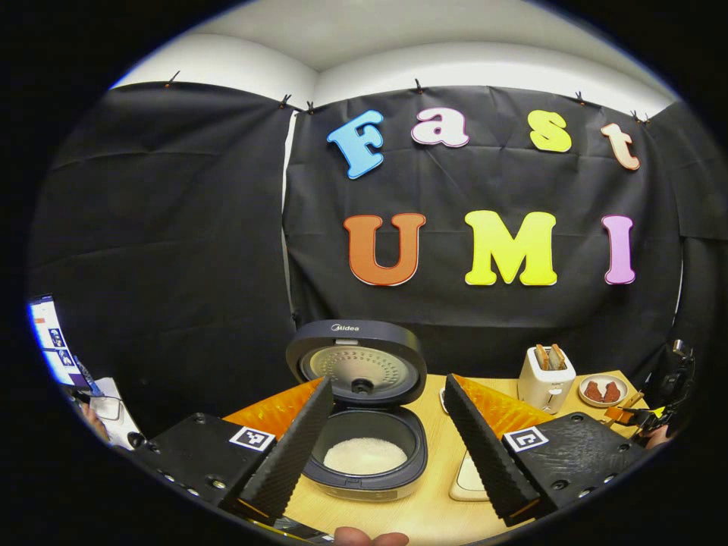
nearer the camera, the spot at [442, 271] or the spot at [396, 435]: the spot at [396, 435]
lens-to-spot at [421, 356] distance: 0.31 m
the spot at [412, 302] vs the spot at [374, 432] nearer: the spot at [374, 432]
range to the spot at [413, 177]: 0.81 m
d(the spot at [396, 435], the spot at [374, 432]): 0.05 m
